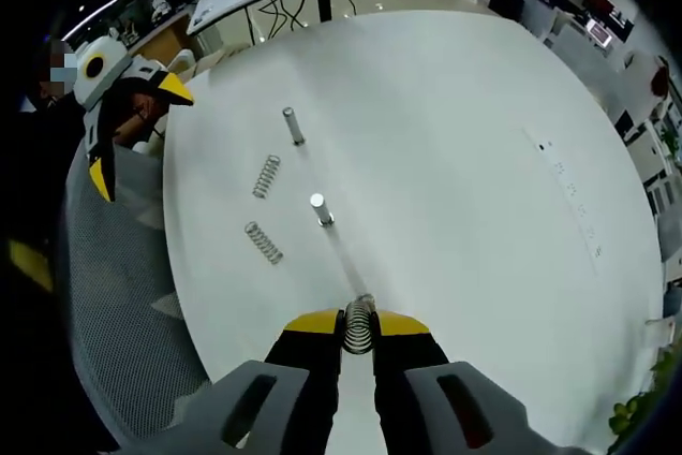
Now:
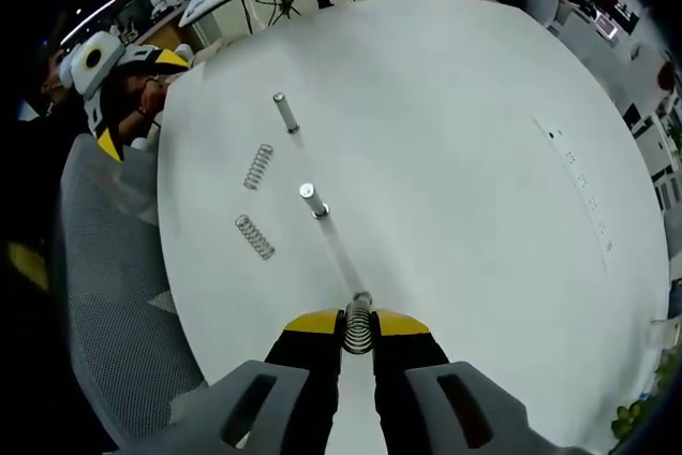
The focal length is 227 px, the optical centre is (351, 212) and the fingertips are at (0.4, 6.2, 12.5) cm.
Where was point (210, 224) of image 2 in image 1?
[219, 231]
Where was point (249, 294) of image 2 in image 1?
[256, 298]
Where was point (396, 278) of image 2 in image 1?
[396, 283]
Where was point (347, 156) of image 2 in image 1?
[351, 168]
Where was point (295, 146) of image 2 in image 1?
[301, 158]
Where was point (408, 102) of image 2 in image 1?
[406, 116]
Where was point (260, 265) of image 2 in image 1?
[269, 270]
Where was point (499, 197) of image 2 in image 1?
[491, 207]
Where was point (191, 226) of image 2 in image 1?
[199, 232]
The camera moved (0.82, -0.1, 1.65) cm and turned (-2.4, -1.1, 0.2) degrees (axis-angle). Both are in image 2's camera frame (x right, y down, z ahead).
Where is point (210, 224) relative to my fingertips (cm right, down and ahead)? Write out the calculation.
Same point in image 1: (219, 231)
Lens distortion: too large to triangulate
Depth ≈ 22.8 cm
Right of the camera ≈ -16.4 cm
Down from the camera ≈ 1.4 cm
From the fingertips = (right, down, depth) - fingertips = (-16.4, 1.4, 22.8) - (0.4, 6.2, 12.5) = (-16.8, -4.8, 10.3) cm
Between the fingers? no
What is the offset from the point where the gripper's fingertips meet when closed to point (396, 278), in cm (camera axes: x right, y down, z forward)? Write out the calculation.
Same point in image 1: (396, 283)
Lens distortion: small
Without the rotation = (396, 283) rotated by (2.4, 1.1, -0.2) degrees = (400, 273)
Disparity in y = 273 - 278 = -5 px, too small to triangulate
Depth ≈ 20.2 cm
Right of the camera ≈ 4.1 cm
Down from the camera ≈ 6.1 cm
From the fingertips = (right, down, depth) - fingertips = (4.1, 6.1, 20.2) - (0.4, 6.2, 12.5) = (3.7, -0.1, 7.7) cm
Between the fingers? no
